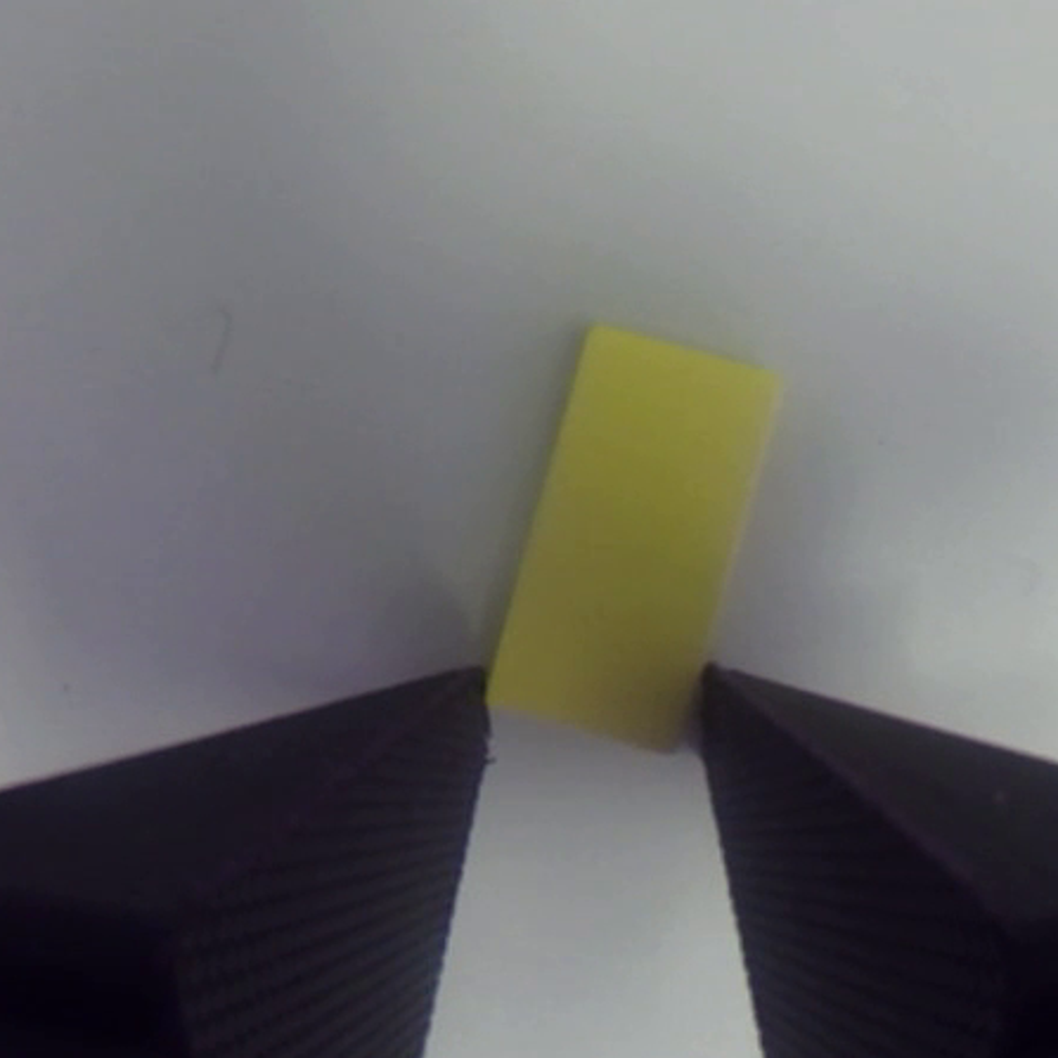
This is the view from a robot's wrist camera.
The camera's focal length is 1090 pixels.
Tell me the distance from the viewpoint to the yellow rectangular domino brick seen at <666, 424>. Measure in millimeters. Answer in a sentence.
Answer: The yellow rectangular domino brick seen at <666, 424> has a depth from the camera of 117 mm.
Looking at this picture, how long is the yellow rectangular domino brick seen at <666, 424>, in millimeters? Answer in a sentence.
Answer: The overall length of the yellow rectangular domino brick seen at <666, 424> works out to 44 mm.
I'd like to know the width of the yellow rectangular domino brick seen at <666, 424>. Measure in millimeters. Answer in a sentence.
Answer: The estimated width of the yellow rectangular domino brick seen at <666, 424> is 22 mm.
